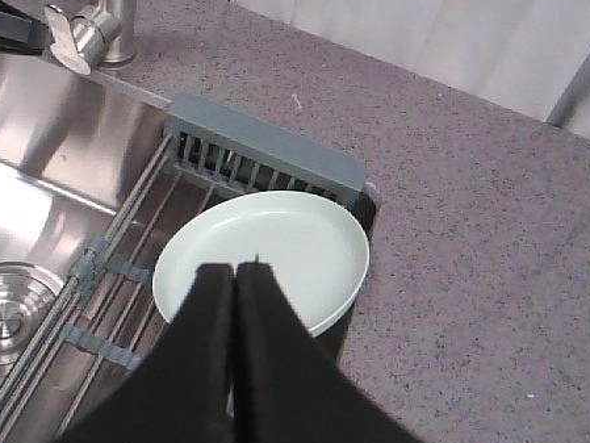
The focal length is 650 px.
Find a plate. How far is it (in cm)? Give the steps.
Position in the image: (314, 246)
Opposite edges: (163, 250), (367, 268)
Span in pixels = sqrt((367 - 163)**2 + (268 - 250)**2) = 205 px
Physical span ~ 18.1 cm
Depth = focal length * physical span / span in pixels = 650 * 18.1 / 205 = 57.4 cm
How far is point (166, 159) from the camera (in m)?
0.620
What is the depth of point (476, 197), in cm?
60.0
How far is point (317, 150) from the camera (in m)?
0.598
